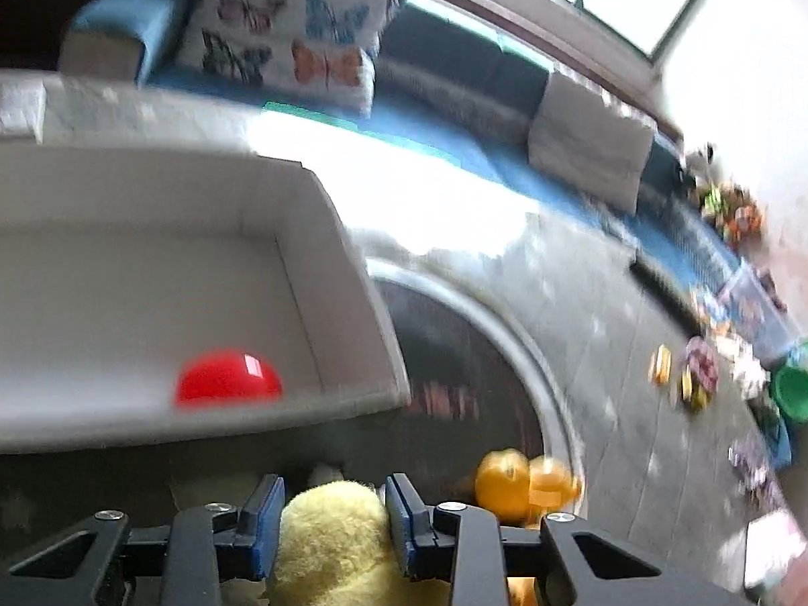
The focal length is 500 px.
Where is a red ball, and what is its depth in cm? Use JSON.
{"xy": [221, 377], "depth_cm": 24.3}
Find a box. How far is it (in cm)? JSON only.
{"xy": [20, 296], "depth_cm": 25.0}
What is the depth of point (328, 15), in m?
1.223
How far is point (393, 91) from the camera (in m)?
1.601
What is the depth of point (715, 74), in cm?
174.2
